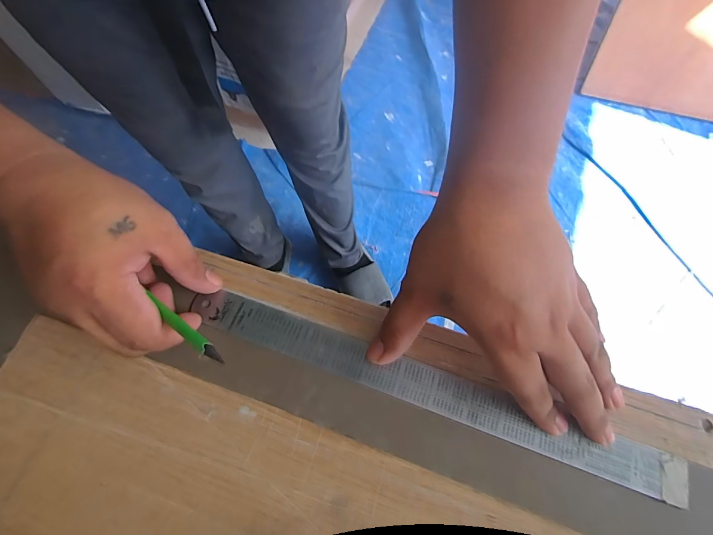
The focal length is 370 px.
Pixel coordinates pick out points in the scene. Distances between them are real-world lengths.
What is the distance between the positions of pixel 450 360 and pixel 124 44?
45.6 centimetres

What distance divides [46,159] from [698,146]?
62.43 inches

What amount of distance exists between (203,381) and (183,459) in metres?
0.05

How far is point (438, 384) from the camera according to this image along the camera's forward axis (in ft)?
0.80

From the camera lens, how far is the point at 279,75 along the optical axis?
46.8 centimetres

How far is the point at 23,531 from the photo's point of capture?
21.3 centimetres

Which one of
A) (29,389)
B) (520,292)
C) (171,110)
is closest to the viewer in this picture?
(520,292)

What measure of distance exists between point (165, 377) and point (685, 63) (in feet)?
5.17

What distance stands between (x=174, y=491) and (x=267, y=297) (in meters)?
0.13

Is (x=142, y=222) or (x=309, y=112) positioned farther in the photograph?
(x=309, y=112)

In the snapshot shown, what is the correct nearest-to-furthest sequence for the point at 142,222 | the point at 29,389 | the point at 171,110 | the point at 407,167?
1. the point at 142,222
2. the point at 29,389
3. the point at 171,110
4. the point at 407,167

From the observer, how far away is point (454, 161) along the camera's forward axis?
202 millimetres

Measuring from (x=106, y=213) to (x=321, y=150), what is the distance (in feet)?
1.43

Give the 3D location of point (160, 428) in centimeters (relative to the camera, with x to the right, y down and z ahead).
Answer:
(-12.8, 10.4, 23.7)

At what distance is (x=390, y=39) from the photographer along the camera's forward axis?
4.385ft

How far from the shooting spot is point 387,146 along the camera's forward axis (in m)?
1.12

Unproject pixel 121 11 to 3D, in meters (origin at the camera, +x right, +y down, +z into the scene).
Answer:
(-0.234, -0.256, 0.364)

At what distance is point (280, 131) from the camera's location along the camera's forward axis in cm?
59.2

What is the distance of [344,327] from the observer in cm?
26.1

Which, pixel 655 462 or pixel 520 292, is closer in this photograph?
pixel 520 292

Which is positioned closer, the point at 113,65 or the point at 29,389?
the point at 29,389

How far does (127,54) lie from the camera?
399 mm

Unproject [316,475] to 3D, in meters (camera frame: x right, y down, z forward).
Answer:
(-0.025, 0.128, 0.224)
